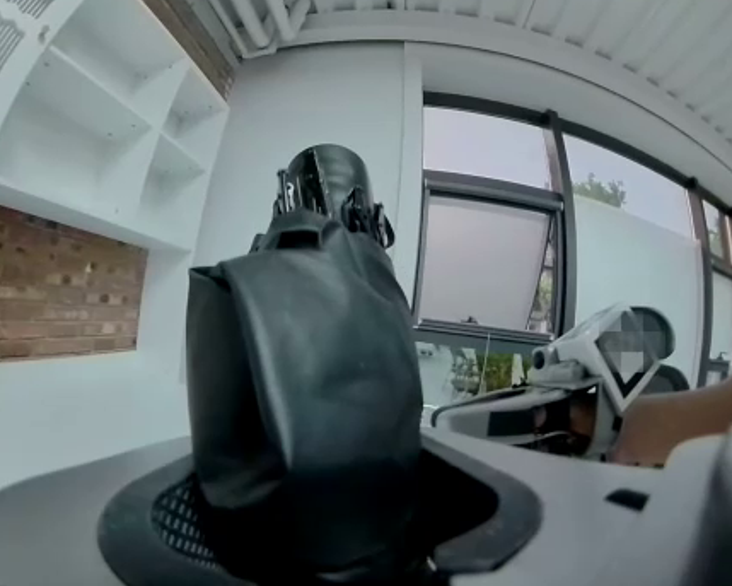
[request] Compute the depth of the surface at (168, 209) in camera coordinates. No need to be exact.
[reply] Approximately 32 inches.
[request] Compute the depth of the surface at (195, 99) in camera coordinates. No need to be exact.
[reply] Approximately 30 inches.
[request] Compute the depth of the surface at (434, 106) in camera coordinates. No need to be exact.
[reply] Approximately 61 inches.
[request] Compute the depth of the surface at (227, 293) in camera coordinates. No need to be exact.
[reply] Approximately 2 inches.
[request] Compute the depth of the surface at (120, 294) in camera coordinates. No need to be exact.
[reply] Approximately 30 inches.
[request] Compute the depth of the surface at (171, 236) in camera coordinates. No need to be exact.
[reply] Approximately 28 inches.
